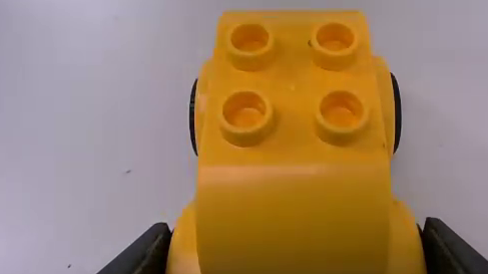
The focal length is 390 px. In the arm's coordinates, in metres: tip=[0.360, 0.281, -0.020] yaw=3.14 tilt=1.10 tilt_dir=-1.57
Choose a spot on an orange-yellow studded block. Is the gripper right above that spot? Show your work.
Orange-yellow studded block: at (296, 105)
Going straight down, the gripper lands at: (298, 245)
Error right in the image ≈ 0.000 m
Error up in the image ≈ 0.017 m
Image right, in the arm's axes = (cos(yaw), sin(yaw)) = (cos(3.14), sin(3.14)) = (-1.000, 0.002)
Image up, in the arm's axes = (-sin(yaw), cos(yaw)) = (-0.002, -1.000)
Move = error right × image right + error up × image up = 0.000 × (-1.000, 0.002) + 0.017 × (-0.002, -1.000) = (0.000, -0.017) m
Goal = tip + move = (0.360, 0.281) + (0.000, -0.017) = (0.360, 0.264) m
Distance to move = √(0.000² + (-0.017)²) = 0.017 m
Lined up (within 0.02 m)? 0.017 < 0.02, so yes
